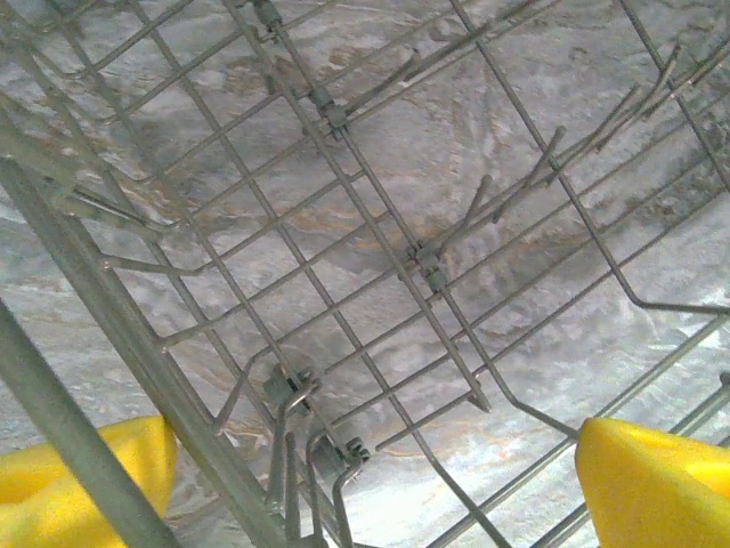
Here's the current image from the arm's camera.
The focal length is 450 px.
How far off is pixel [348, 206] from whoever took this picture? roughly 302 mm
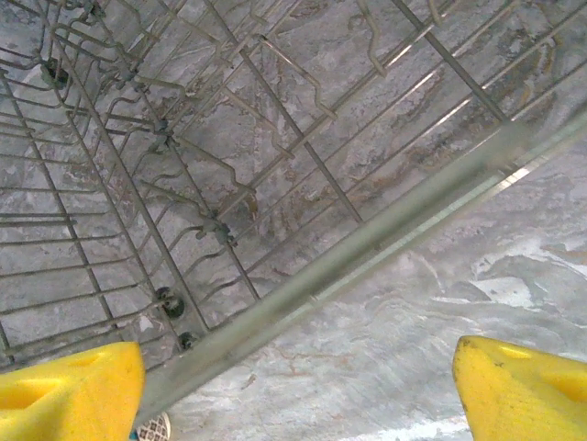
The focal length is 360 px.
How far off is pixel [360, 57] from whoever took this picture? roughly 289 mm
